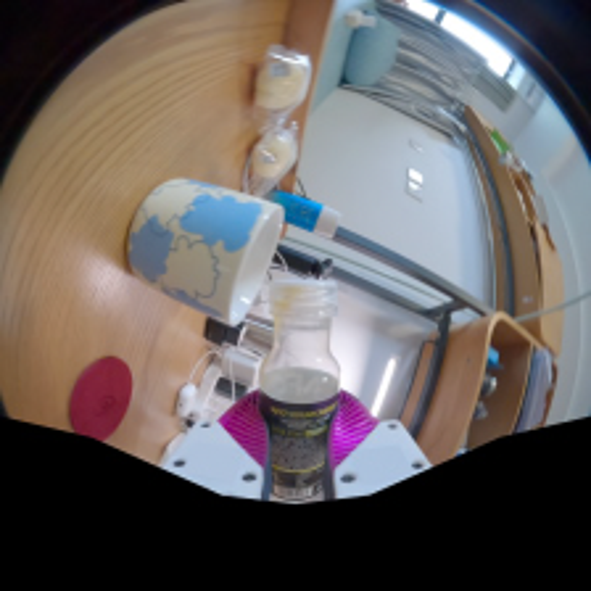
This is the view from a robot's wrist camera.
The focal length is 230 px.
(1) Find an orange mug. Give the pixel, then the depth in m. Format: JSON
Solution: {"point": null, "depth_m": null}
